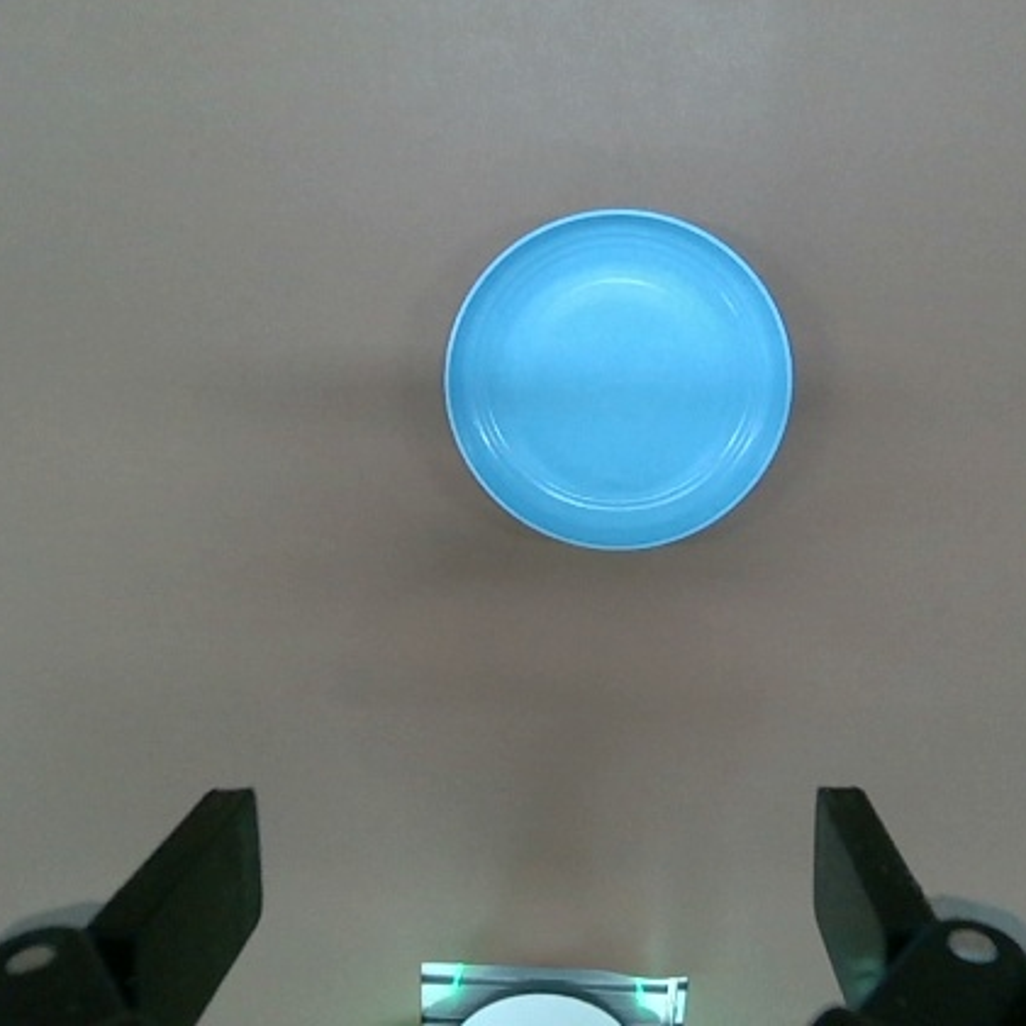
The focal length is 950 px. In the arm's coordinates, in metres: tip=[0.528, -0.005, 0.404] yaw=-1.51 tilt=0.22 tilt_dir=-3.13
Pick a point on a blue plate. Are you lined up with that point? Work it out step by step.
Blue plate: pixel (617, 357)
Spot straight below the gripper: (588, 345)
Offset right in the image ≈ 0.017 m
Offset up in the image ≈ -0.006 m
Image right, in the arm's axes = (cos(yaw), sin(yaw)) = (cos(-1.51), sin(-1.51)) = (0.061, -0.998)
Image up, in the arm's axes = (-sin(yaw), cos(yaw)) = (0.998, 0.061)
Move = offset right · image right + offset up · image up = 0.017 · (0.061, -0.998) + (-0.006) · (0.998, 0.061) = (-0.005, -0.017) m
Target = tip + move = (0.528, -0.005) + (-0.005, -0.017) = (0.523, -0.022) m
Length of the move = √((-0.005)² + (-0.017)²) = 0.018 m
Lined up (within 0.02 m)? 0.018 < 0.02, so yes
